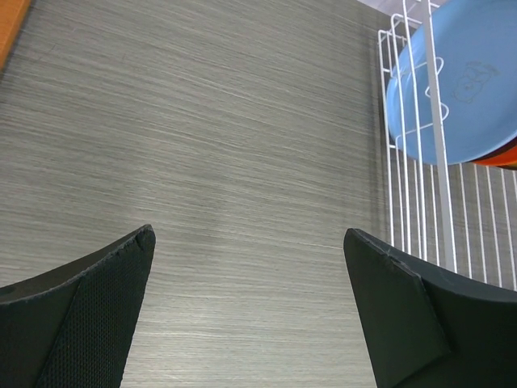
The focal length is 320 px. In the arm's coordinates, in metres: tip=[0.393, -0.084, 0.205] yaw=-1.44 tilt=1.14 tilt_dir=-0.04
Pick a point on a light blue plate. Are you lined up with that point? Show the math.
Light blue plate: at (474, 30)
Spot straight below the gripper: (189, 254)
Gap right in the picture ≈ 0.280 m
Gap up in the picture ≈ 0.244 m
Picture right, in the arm's axes = (cos(yaw), sin(yaw)) = (cos(-1.44), sin(-1.44)) = (0.130, -0.991)
Picture up, in the arm's axes = (-sin(yaw), cos(yaw)) = (0.991, 0.130)
Move = gap right · picture right + gap up · picture up = 0.280 · (0.130, -0.991) + 0.244 · (0.991, 0.130) = (0.278, -0.246) m
Target = tip + move = (0.393, -0.084) + (0.278, -0.246) = (0.671, -0.330) m
Length of the move = √(0.278² + (-0.246)²) = 0.371 m
Lined up (within 0.02 m)? 0.371 ≥ 0.02, so no
